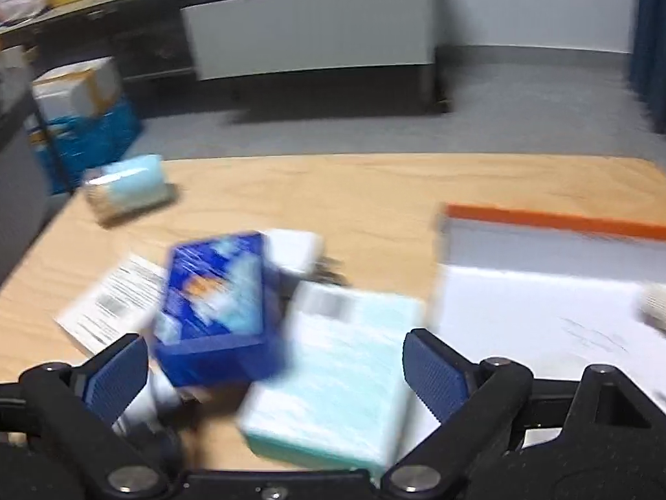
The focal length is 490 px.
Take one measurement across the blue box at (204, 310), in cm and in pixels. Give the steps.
True size ≈ 5.8 cm
Edge pixels: (158, 315), (278, 304)
Size in pixels = √((278 − 158)² + (315 − 304)²) = 121 px
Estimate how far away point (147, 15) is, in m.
1.276
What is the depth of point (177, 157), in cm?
128.6
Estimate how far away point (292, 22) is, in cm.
106.9
